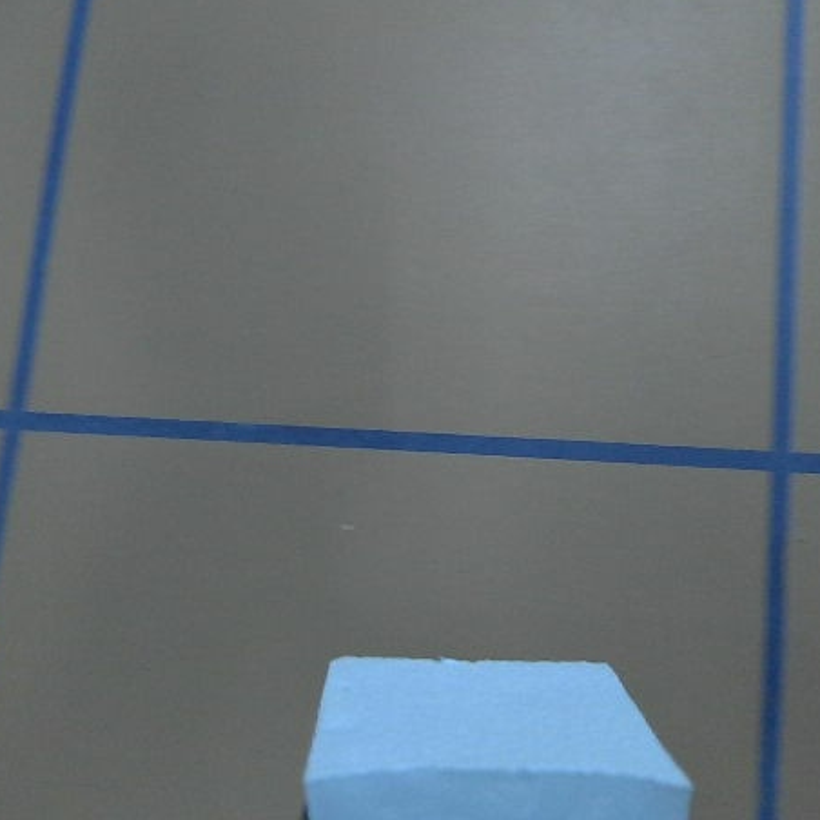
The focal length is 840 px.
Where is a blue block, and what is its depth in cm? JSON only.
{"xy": [425, 766], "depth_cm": 12.7}
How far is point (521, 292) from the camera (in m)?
0.435
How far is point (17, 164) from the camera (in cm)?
46.4
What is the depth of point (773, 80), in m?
0.446
